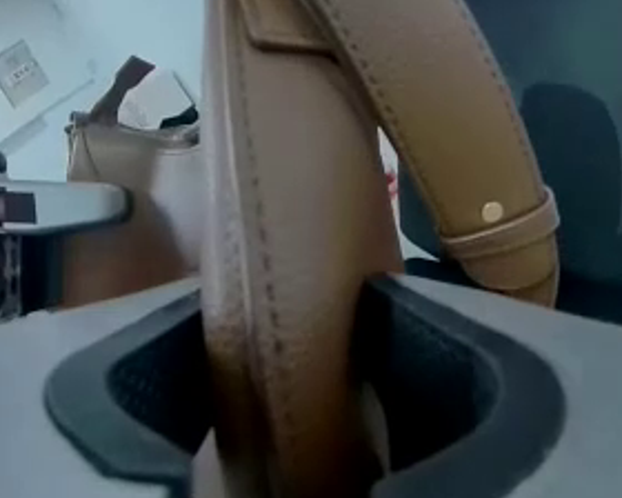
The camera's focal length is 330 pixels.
Prompt: Of the point at (41, 110) and the strap at (438, 76), which has the smaller depth?
Response: the strap at (438, 76)

Prompt: Depth comparison between the point at (565, 98) and the point at (18, 16): which is farther?
Response: the point at (18, 16)

Prompt: Kindly provide the distance between the strap at (438, 76) and the point at (294, 214).
Response: around 6.1 cm

Prompt: Which one is more distant from the lens: the point at (176, 5) or the point at (278, 363)?
Response: the point at (176, 5)

